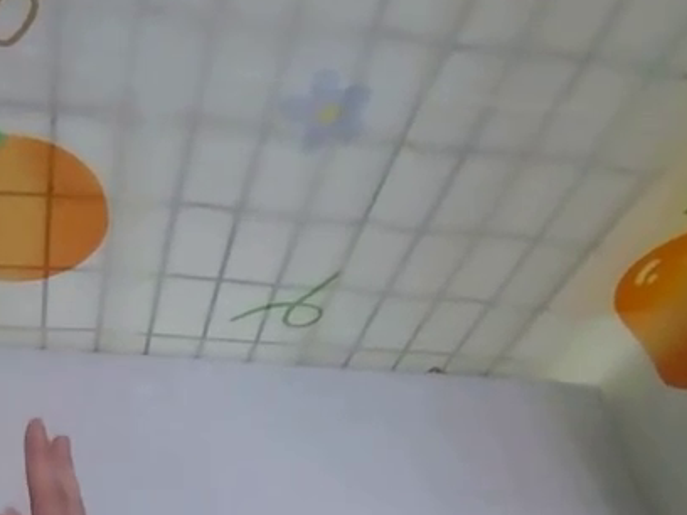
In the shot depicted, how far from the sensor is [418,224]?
0.738 metres

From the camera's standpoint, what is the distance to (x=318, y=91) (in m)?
0.626

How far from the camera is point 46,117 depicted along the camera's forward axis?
0.604 m

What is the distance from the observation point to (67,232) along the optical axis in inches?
26.91

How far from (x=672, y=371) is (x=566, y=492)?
15.1cm

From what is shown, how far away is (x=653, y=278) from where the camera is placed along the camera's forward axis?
0.827 m

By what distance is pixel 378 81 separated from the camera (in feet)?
2.068

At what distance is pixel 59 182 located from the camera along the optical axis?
2.120 feet

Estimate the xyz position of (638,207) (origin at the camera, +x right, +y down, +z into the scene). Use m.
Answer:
(0.233, -0.039, 0.760)

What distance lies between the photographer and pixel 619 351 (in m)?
0.870

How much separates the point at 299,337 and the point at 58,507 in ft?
1.427

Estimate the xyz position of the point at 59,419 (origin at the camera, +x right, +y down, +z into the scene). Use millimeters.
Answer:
(-248, 154, 693)

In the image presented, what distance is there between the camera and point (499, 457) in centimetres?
82.2

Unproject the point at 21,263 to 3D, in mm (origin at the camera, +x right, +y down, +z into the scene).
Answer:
(-277, 2, 698)
